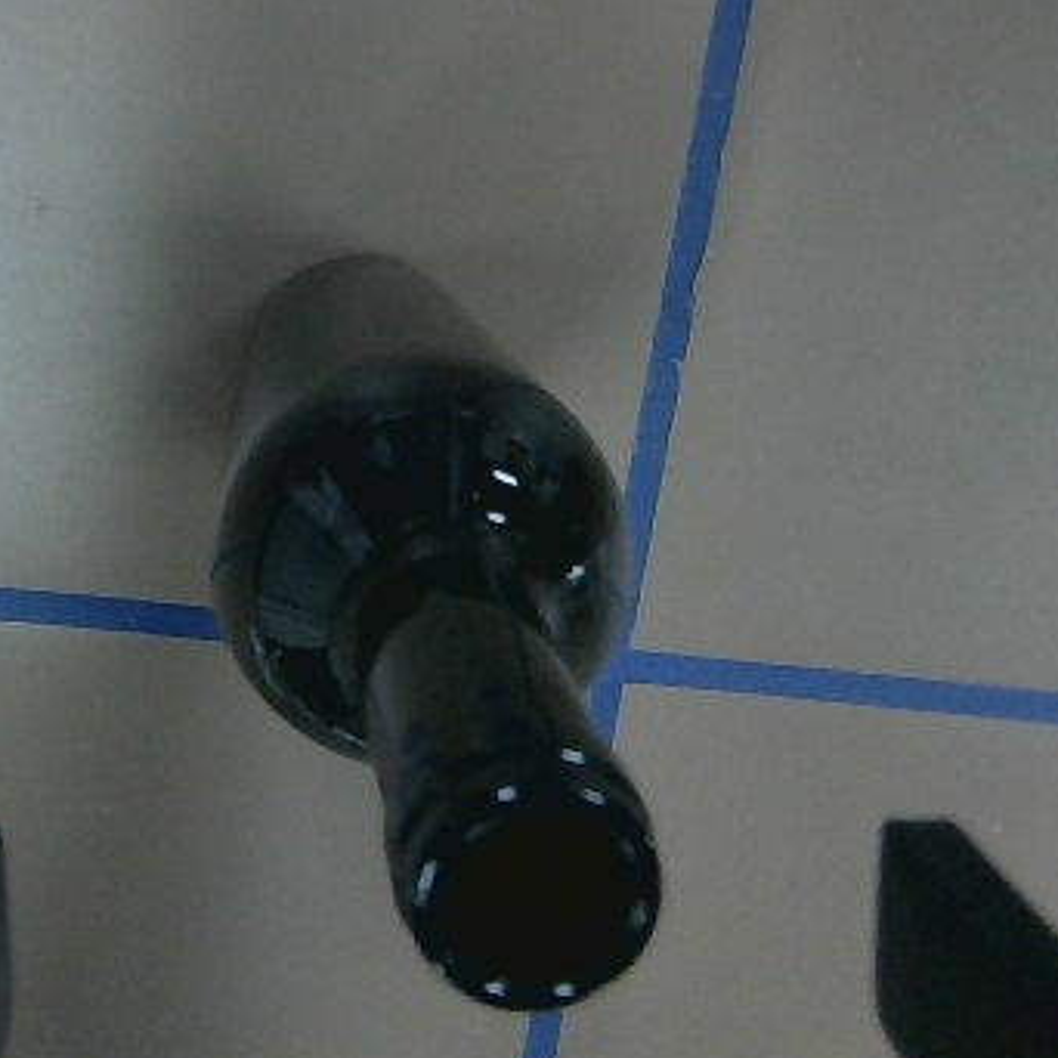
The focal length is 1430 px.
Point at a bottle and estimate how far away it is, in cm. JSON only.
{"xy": [425, 583], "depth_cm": 21.2}
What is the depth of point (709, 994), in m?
0.436
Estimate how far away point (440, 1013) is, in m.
0.433
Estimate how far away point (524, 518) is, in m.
0.229
